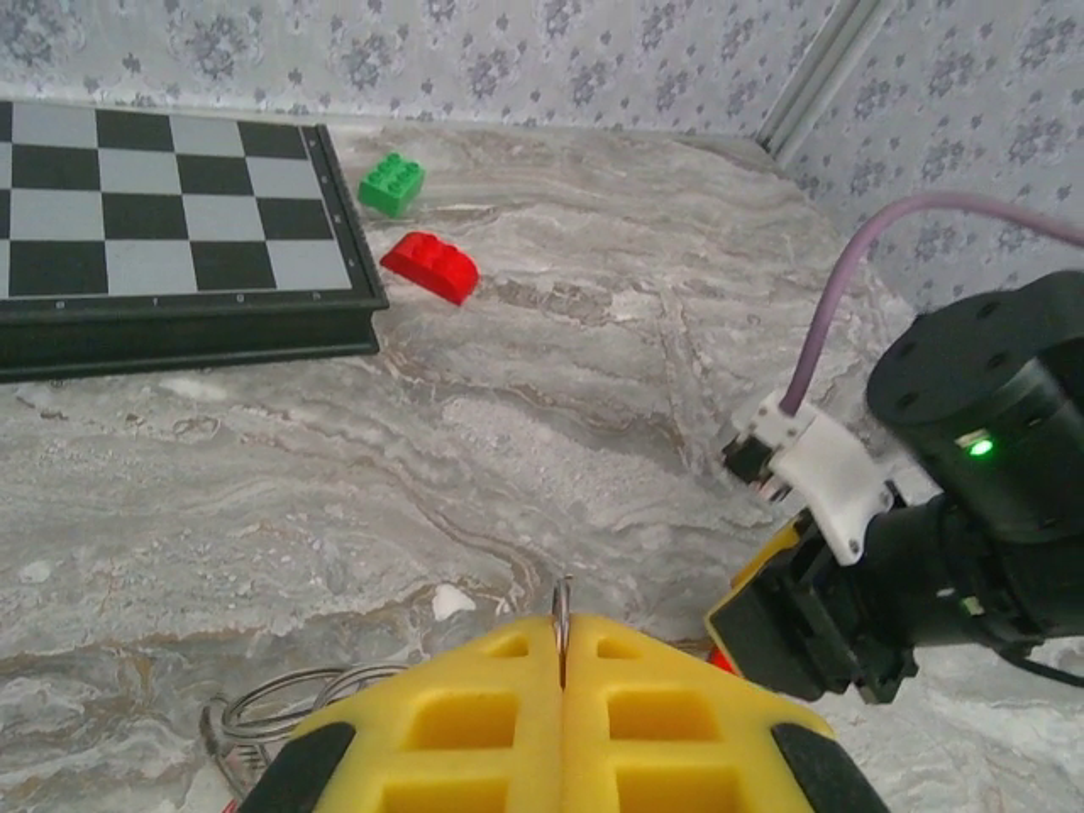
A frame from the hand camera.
Could you tell me the width of the green brick (metres)?
Around 0.036 meters
